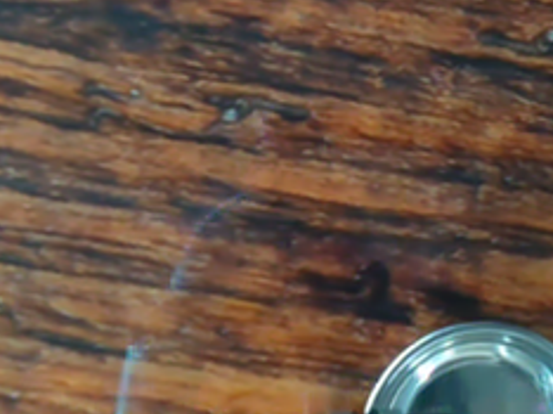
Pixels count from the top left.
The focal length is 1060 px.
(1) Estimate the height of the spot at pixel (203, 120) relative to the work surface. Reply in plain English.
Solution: It's 0.0 cm up.
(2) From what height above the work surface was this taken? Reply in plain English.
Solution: The camera is at 27.0 cm.
